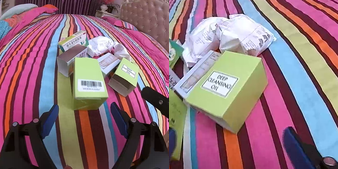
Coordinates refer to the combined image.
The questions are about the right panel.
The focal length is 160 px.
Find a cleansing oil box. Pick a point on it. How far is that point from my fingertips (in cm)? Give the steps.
Where the fingertips would meet: at (231, 130), depth ≈ 12.9 cm
Cleansing oil box: at (228, 89), depth ≈ 16.5 cm
Forward = object depth − fingertip depth = 16.5 − 12.9 = 3.6 cm
Right of the fingertips ≈ -0.3 cm
Down from the fingertips ≈ -3.3 cm
Total distance = √(forward² + right² + down²) = √(3.6² + (-0.3)² + (-3.3)²) = 4.9 cm
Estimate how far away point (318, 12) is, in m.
0.27
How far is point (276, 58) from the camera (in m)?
0.23
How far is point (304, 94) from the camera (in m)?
0.18
